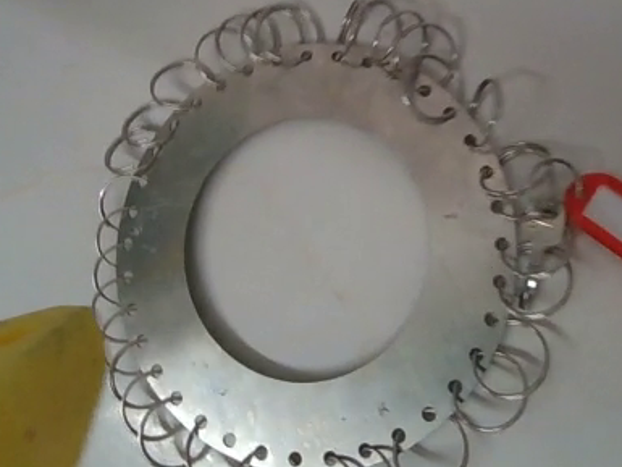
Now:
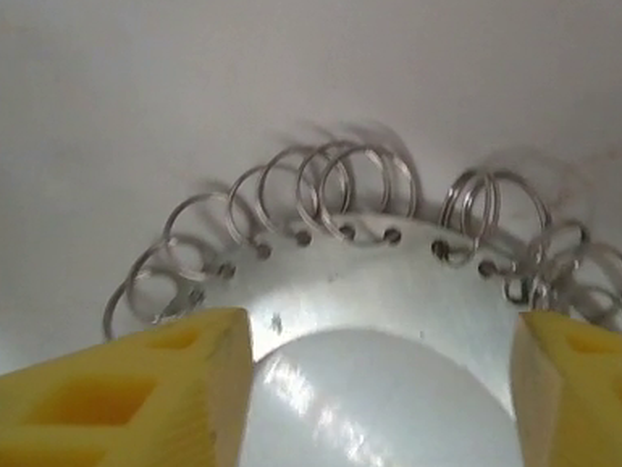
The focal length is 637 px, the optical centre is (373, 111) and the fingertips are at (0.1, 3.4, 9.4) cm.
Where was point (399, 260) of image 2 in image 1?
[312, 69]
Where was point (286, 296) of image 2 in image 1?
[238, 110]
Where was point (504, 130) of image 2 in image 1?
out of view
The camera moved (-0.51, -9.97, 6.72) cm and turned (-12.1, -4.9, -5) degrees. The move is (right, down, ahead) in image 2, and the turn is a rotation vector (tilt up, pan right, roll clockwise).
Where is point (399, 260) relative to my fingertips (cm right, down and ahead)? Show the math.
Match in image 1: (312, 69)
Lens distortion: small
Without the rotation = (312, 69) rotated by (12.1, 4.9, 5) degrees = (376, -73)
Parallax in y = -73 - 260 = -333 px
Pixels from centre = -73 - 111 = -184 px
Depth = (focal length × move down - pixels from centre × move ahead) / parallax = (637 × (-9.97) - (-184) × 6.72) / (-333) = (-6350.89 - (-1236.48)) / (-333) = -5114.41 / (-333) = 15.4 cm
Right of the camera = (x - centre x) × depth / focal length = (399 - 373) × 15.4 / 637 = 0.6 cm
Down from the camera = (y - centre y) × depth / focal length = (260 - 111) × 15.4 / 637 = 3.6 cm
Offset = (right, down, depth) - fingertips = (0.6, 3.6, 15.4) - (0.1, 3.4, 9.4) = (0.5, 0.2, 6.0) cm
Between the fingers? no
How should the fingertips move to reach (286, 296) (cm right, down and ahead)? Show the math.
Match in image 1: (238, 110)
Lens distortion: small
Without the rotation = (238, 110) rotated by (12.1, 4.9, 5) degrees = (298, -35)
Parallax in y = -35 - 296 = -331 px
Pixels from centre = -35 - 111 = -146 px
Depth = (focal length × move down - pixels from centre × move ahead) / parallax = (637 × (-9.97) - (-146) × 6.72) / (-331) = (-6350.89 - (-981.12)) / (-331) = -5369.77 / (-331) = 16.2 cm
Right of the camera = (x - centre x) × depth / focal length = (286 - 373) × 16.2 / 637 = -2.2 cm
Down from the camera = (y - centre y) × depth / focal length = (296 - 111) × 16.2 / 637 = 4.7 cm
Offset = (right, down, depth) - fingertips = (-2.2, 4.7, 16.2) - (0.1, 3.4, 9.4) = (-2.3, 1.3, 6.8) cm
Between the fingers? no
